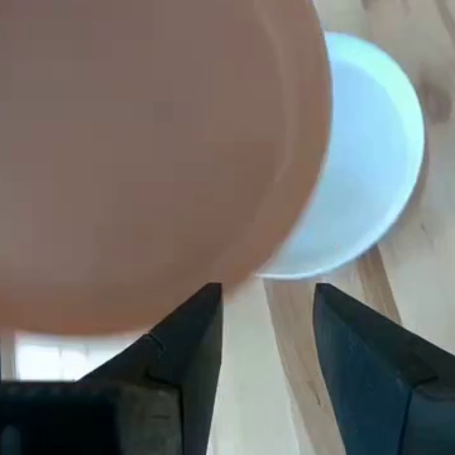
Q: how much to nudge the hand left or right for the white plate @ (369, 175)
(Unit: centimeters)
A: Right by 8.3 centimeters.
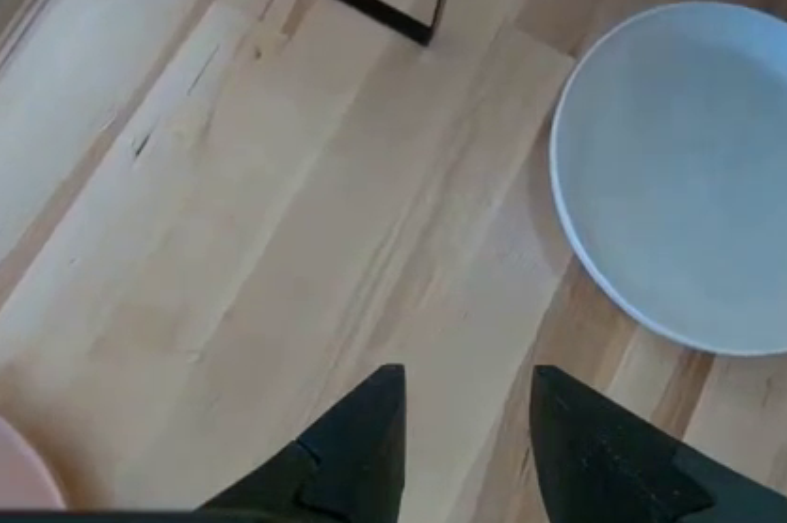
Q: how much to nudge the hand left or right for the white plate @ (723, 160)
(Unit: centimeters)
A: Right by 15.3 centimeters.
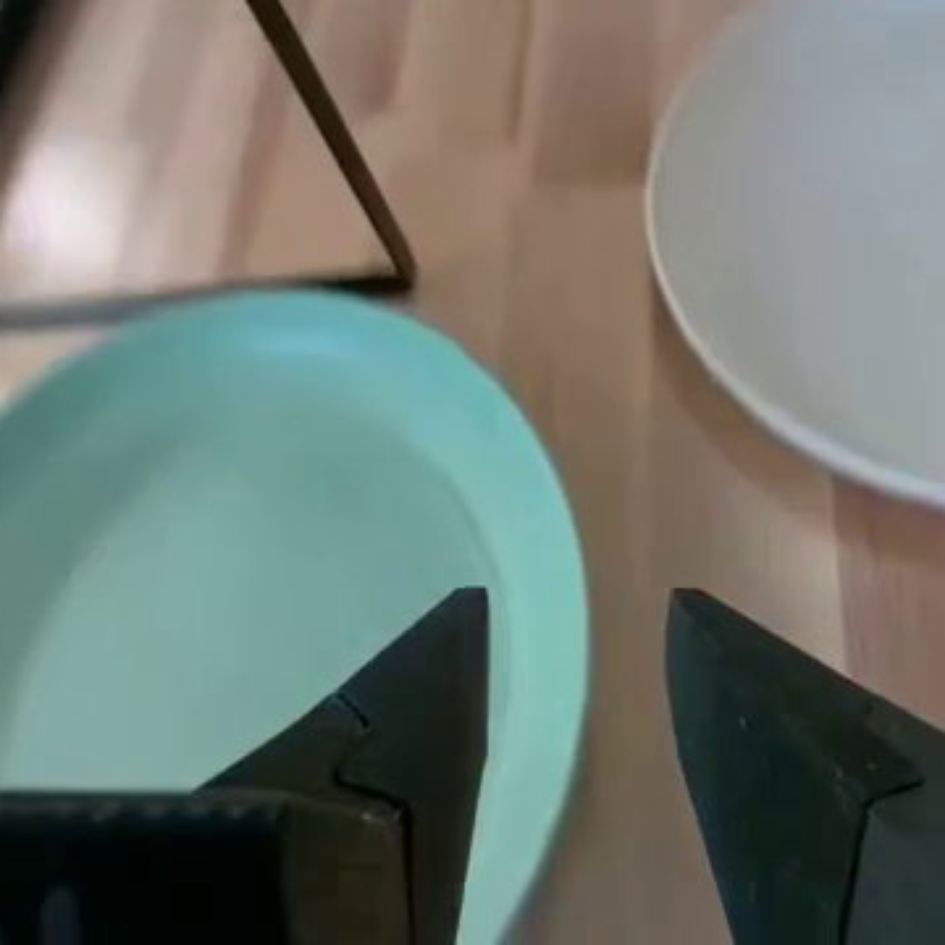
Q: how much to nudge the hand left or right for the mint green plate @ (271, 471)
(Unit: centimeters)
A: Left by 8.1 centimeters.
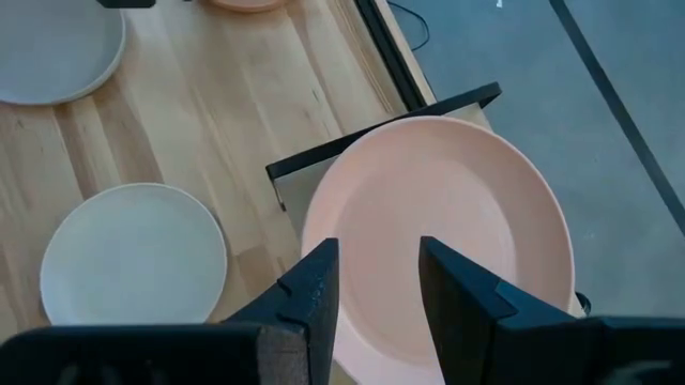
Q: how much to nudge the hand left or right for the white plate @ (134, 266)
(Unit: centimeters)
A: Left by 25.1 centimeters.
